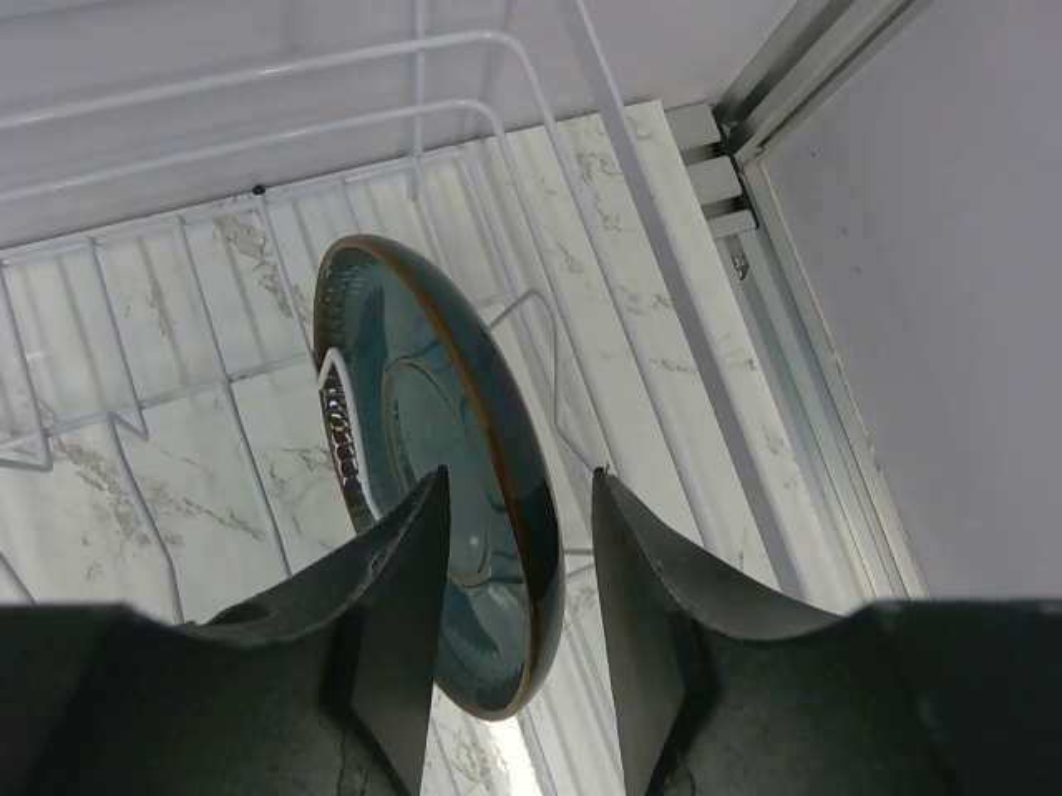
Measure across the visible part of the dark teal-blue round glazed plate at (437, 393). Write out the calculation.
Physical size: about 12.2 cm
Opposite edges: (363, 235), (520, 707)
Size in the image = sqrt((520 - 363)^2 + (707 - 235)^2) = 497 px
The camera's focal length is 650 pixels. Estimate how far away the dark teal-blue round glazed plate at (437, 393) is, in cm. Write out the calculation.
Depth = focal length * physical size / size in the image = 650 * 12.2 / 497 = 16.0 cm
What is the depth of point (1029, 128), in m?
0.219
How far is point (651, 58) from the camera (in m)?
0.272
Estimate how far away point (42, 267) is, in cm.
24.1
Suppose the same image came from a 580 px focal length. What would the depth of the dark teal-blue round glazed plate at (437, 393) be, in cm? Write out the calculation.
Depth = focal length * physical size / size in the image = 580 * 12.2 / 497 = 14.2 cm
